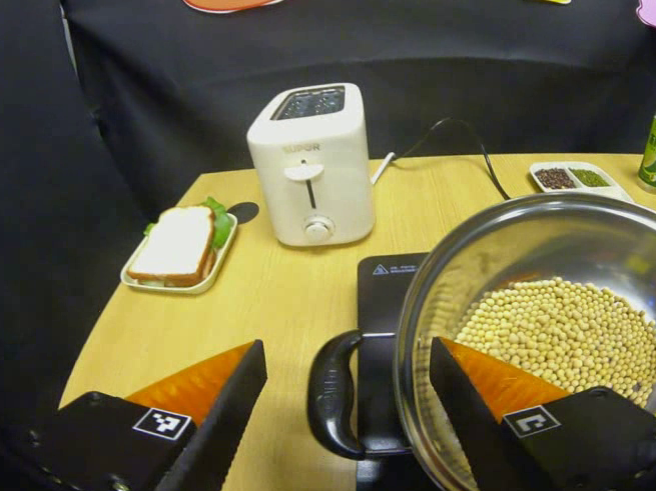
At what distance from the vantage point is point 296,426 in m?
0.21

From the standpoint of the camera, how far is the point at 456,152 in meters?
0.57

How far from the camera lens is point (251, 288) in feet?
1.08

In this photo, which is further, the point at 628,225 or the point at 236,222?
the point at 236,222

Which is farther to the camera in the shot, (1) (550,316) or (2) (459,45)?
(2) (459,45)

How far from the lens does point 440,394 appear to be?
126mm

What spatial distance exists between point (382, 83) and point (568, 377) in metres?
0.55

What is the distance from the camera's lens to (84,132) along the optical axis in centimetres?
46.4

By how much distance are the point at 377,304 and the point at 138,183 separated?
2.031 feet

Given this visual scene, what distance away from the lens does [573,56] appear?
38.6cm

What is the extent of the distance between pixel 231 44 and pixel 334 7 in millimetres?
191

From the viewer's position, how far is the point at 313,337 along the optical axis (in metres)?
0.28

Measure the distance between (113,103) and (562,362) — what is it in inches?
31.29

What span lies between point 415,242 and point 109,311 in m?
0.38

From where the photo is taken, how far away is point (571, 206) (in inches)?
7.55

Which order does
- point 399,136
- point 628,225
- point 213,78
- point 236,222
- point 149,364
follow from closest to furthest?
1. point 628,225
2. point 149,364
3. point 236,222
4. point 213,78
5. point 399,136

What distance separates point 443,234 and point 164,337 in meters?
0.34

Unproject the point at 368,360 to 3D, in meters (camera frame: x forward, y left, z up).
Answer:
(0.208, -0.026, -0.091)

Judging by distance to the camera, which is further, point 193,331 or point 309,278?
point 309,278

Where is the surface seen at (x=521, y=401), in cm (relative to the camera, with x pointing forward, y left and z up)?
(8.5, -6.5, -6.5)

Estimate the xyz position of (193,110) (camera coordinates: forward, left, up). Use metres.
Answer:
(0.516, 0.260, 0.279)

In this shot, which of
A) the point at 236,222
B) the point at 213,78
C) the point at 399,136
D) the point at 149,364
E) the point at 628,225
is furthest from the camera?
the point at 399,136

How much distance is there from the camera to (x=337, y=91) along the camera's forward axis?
1.206 ft
